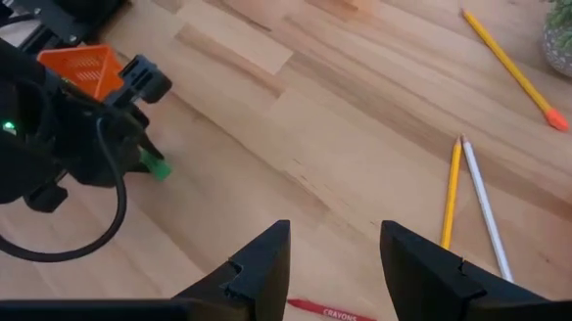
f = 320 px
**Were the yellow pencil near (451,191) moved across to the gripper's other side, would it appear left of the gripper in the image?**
Yes.

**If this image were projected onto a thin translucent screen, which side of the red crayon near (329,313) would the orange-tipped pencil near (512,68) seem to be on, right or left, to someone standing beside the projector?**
Right.

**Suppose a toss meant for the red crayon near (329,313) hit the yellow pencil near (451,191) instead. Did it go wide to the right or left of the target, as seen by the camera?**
Right.

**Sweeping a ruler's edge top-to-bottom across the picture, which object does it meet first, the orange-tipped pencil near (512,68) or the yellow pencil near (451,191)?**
The orange-tipped pencil.

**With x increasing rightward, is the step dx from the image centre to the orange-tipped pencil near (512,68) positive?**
Yes.

